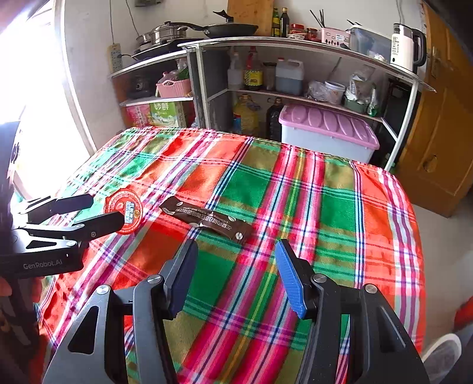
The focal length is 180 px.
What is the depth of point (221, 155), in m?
0.238
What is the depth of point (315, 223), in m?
0.167
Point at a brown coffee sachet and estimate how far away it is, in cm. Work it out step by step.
Position in the image: (237, 229)
Opposite edges: (202, 227), (209, 209)
Span in the image = sqrt((209 - 202)^2 + (227 - 209)^2) = 19 px
Actual span: about 1.8 cm
Distance from the camera = focal length * actual span / span in the image = 180 * 1.8 / 19 = 17.1 cm
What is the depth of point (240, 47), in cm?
79.3
